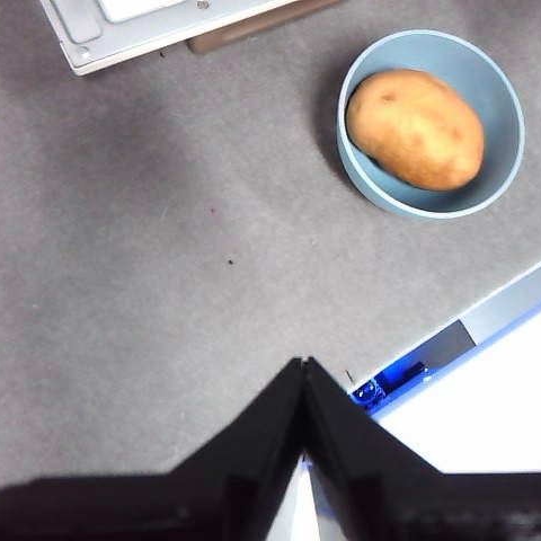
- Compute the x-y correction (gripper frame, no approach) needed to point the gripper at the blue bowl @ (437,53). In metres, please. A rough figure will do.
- right 0.09 metres, then up 0.09 metres
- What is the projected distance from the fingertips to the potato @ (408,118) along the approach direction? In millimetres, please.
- about 214 millimetres
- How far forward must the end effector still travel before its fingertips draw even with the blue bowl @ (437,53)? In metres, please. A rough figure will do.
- about 0.26 metres
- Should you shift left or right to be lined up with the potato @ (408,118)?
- right
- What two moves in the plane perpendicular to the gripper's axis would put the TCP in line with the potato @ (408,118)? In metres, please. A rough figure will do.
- right 0.06 metres, then up 0.05 metres
